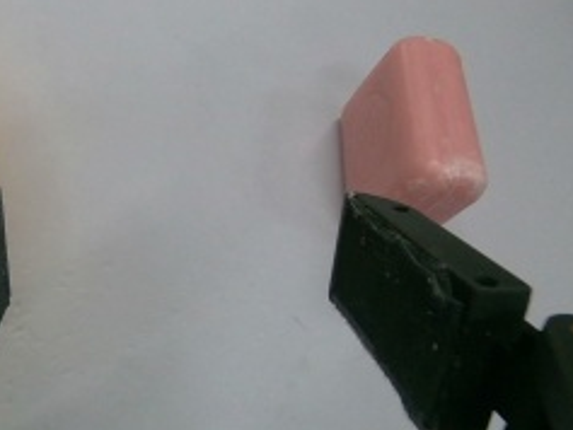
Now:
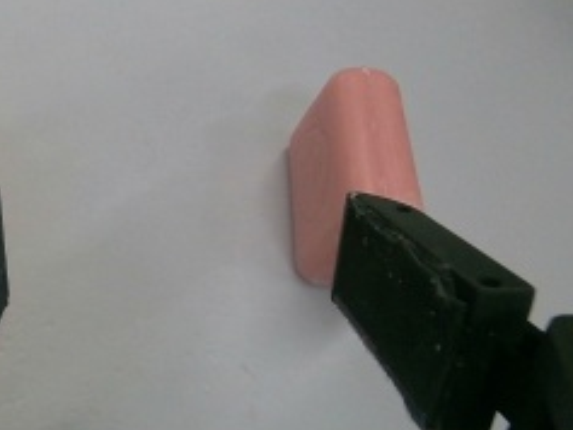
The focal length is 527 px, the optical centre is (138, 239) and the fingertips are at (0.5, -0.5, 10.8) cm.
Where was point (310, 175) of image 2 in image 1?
[366, 139]
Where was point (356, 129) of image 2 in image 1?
[419, 92]
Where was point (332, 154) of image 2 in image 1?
[392, 116]
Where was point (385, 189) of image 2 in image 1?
[447, 149]
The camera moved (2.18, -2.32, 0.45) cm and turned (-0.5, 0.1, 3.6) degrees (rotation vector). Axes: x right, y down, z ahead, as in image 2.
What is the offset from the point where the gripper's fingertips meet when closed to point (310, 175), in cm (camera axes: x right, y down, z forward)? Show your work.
In image 1: (366, 139)
Lens distortion: small
Corrected for the turn = (366, 139) rotated by (0.5, -0.1, -3.6) degrees = (358, 120)
Shift in y = 120 − 175 = -55 px
Pixels from centre = 120 − 239 = -119 px
Depth = (focal length × move down − pixels from centre × move ahead) ÷ shift = (527 × (-2.32) − (-119) × 0.45) ÷ (-55) = (-1222.64 − (-53.55)) ÷ (-55) = -1169.09 ÷ (-55) = 21.3 cm
Right of the camera = (x − centre x) × depth ÷ focal length = (310 − 138) × 21.3 ÷ 527 = 7.0 cm
Down from the camera = (y − centre y) × depth ÷ focal length = (175 − 239) × 21.3 ÷ 527 = -2.6 cm
From the fingertips = (right, down, depth) − fingertips = (7.0, -2.6, 21.3) − (0.5, -0.5, 10.8) = (6.5, -2.1, 10.5) cm
Between the fingers? no
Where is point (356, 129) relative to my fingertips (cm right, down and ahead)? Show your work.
In image 1: (419, 92)
Lens distortion: small
Corrected for the turn = (419, 92) rotated by (0.5, -0.1, -3.6) degrees = (409, 70)
Shift in y = 70 − 129 = -59 px
Pixels from centre = 70 − 239 = -169 px
Depth = (focal length × move down − pixels from centre × move ahead) ÷ shift = (527 × (-2.32) − (-169) × 0.45) ÷ (-59) = (-1222.64 − (-76.05)) ÷ (-59) = -1146.59 ÷ (-59) = 19.4 cm
Right of the camera = (x − centre x) × depth ÷ focal length = (356 − 138) × 19.4 ÷ 527 = 8.0 cm
Down from the camera = (y − centre y) × depth ÷ focal length = (129 − 239) × 19.4 ÷ 527 = -4.0 cm
From the fingertips = (right, down, depth) − fingertips = (8.0, -4.0, 19.4) − (0.5, -0.5, 10.8) = (7.5, -3.5, 8.6) cm
Between the fingers? no
